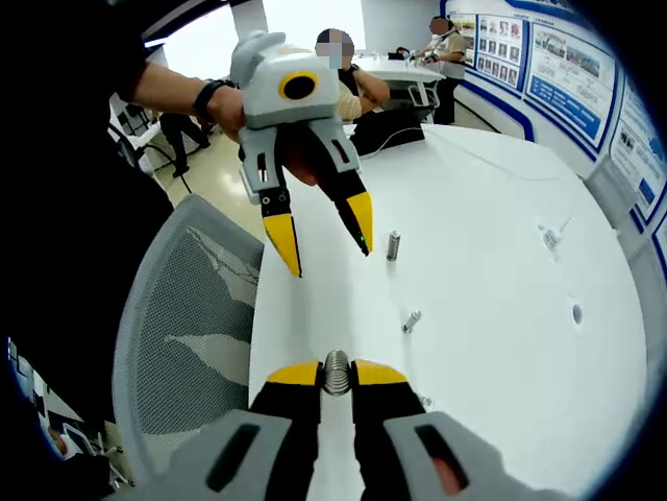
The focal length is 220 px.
Is it the case that point (x=449, y=213) is closer to the camera than point (x=167, y=183)? Yes or no?

yes

How far off is point (x=450, y=327) from whoever took this picture? Say it as you would aloud.

twenty-seven centimetres

Tell me how far into the scene point (x=262, y=297) sits, measured from the camera. Say it as you would aloud.

thirty-two centimetres

Assess if point (x=345, y=151) is at a larger distance from the camera than point (x=401, y=249). Yes or no?

no

